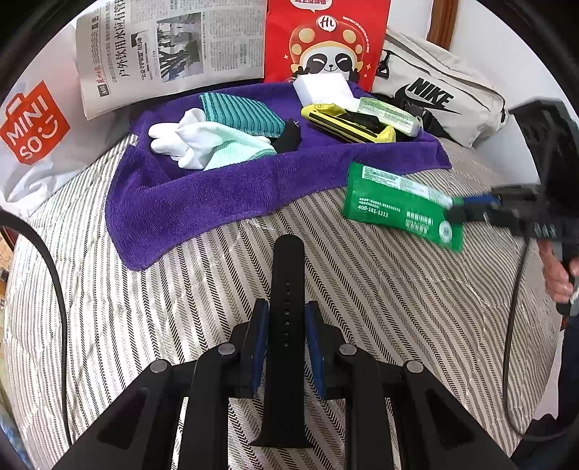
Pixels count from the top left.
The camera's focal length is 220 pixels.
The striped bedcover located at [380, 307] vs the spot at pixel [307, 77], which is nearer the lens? It's the striped bedcover located at [380, 307].
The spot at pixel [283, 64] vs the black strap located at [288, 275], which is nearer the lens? It's the black strap located at [288, 275].
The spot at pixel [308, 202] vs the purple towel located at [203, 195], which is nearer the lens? It's the purple towel located at [203, 195].
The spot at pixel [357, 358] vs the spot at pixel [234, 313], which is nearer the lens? It's the spot at pixel [357, 358].
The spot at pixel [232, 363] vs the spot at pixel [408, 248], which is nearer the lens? It's the spot at pixel [232, 363].
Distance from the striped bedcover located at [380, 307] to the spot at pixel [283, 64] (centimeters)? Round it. Estimated: 36 cm.
